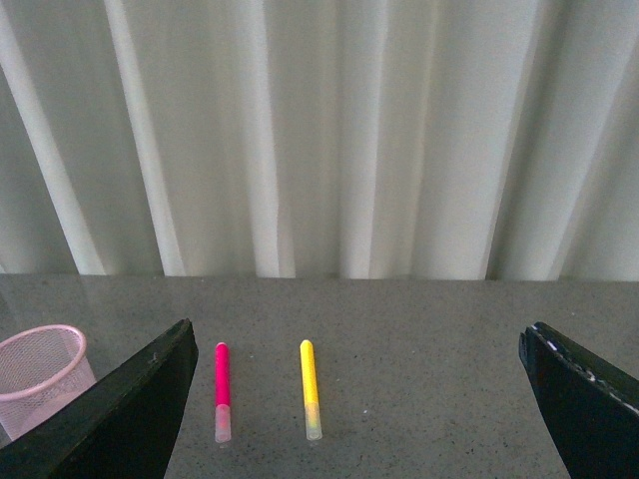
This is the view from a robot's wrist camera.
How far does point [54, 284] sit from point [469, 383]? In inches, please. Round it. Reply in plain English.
The estimated distance from point [54, 284] to point [469, 383] is 25 in.
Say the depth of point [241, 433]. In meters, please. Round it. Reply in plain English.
The range from the camera to point [241, 433] is 0.40 m.
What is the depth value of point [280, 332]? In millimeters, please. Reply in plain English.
Relative to the camera, point [280, 332] sits at a depth of 538 mm.
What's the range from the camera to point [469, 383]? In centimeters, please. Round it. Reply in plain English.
Relative to the camera, point [469, 383] sits at a depth of 46 cm.
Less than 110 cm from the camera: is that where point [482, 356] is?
yep
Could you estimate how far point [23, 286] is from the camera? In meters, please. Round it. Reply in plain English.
Point [23, 286] has a depth from the camera of 0.64 m.
